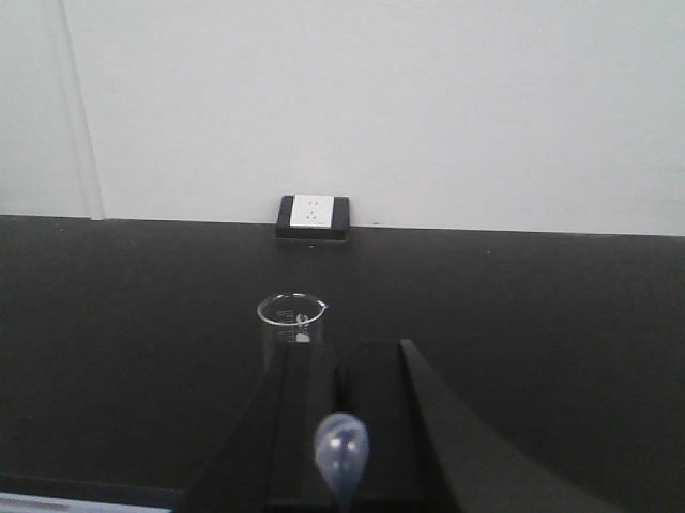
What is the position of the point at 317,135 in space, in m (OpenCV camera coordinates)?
(-0.053, -0.216, 1.068)

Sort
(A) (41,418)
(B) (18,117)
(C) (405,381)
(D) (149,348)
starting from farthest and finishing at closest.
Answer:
(B) (18,117) > (D) (149,348) > (A) (41,418) > (C) (405,381)

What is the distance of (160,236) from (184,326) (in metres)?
0.39

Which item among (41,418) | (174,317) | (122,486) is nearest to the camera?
(122,486)

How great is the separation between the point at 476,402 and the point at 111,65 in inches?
36.97

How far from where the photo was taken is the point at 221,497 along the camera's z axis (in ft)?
0.23

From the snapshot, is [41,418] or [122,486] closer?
[122,486]

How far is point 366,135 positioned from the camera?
1058 mm

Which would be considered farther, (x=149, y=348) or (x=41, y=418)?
(x=149, y=348)

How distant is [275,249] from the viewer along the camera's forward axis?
3.308 feet

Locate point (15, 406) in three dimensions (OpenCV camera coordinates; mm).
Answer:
(-357, 181, 577)

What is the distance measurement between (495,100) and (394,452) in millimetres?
1013

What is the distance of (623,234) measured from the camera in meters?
1.07

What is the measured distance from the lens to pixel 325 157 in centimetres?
108.3

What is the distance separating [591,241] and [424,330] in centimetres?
50.8

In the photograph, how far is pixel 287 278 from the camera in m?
0.89

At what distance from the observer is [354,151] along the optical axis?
107.2 cm

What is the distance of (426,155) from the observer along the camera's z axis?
1.06m

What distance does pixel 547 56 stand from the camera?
3.191 feet

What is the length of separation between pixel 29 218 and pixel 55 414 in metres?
0.78

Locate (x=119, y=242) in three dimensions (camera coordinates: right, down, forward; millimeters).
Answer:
(-445, 1, 1049)

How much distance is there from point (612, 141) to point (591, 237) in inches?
7.49

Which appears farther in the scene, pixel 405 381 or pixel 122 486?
pixel 122 486
